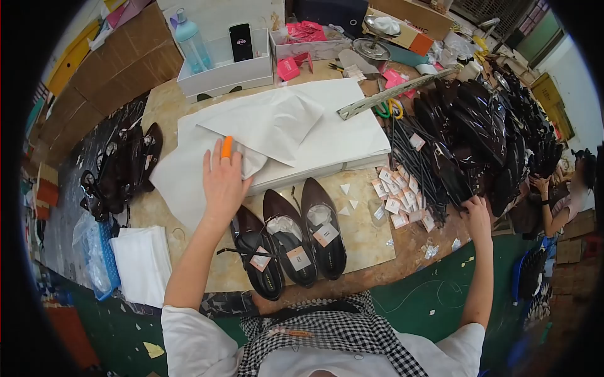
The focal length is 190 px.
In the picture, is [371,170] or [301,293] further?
[371,170]

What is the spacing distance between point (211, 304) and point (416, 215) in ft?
2.026

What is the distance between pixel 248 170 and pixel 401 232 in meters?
0.418

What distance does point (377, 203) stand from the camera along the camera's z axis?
19.19 inches

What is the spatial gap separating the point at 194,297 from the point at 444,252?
2.184 ft

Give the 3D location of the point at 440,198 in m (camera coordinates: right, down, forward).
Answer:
(0.373, 0.030, 0.490)

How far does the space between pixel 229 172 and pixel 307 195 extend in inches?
7.48

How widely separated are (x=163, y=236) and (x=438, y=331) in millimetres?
1930

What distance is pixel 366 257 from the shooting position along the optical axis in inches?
17.84

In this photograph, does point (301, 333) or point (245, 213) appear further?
point (245, 213)

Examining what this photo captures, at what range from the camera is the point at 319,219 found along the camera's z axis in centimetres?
43.5

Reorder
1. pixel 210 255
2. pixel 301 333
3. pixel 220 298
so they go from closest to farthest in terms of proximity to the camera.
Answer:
pixel 301 333 → pixel 210 255 → pixel 220 298

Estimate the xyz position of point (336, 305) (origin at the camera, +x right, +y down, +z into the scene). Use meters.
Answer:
(0.049, 0.275, 0.394)

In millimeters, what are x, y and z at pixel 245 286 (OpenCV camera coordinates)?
(-173, 241, 409)

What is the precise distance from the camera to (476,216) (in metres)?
0.351

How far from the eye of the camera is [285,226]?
430 mm

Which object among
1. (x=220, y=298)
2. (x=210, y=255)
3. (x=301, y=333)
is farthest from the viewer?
(x=220, y=298)

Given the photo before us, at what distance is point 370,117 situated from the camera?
1.566ft

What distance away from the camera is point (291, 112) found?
384 mm

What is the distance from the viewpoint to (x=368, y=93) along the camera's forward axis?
602 mm

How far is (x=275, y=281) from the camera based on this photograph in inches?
16.16

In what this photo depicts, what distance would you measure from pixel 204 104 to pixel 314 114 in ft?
1.298

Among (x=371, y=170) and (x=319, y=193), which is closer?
(x=319, y=193)
